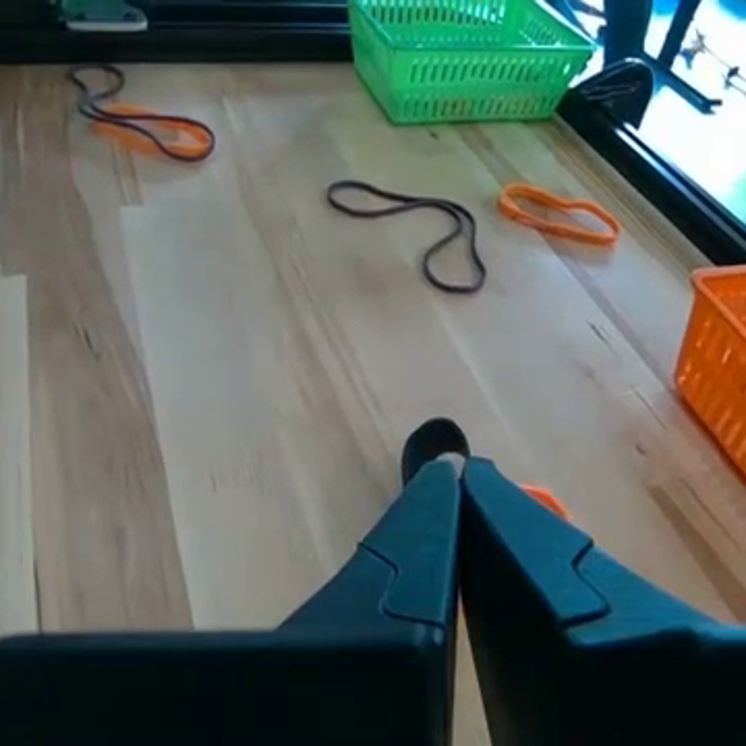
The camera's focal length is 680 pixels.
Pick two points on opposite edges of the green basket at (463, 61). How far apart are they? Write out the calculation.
True size ≈ 15.9 cm
Opposite edges: (355, 62), (585, 62)
Size in pixels = 585 - 355 = 230 px
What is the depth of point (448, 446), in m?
0.249
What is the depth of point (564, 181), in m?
0.434
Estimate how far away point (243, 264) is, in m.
0.329
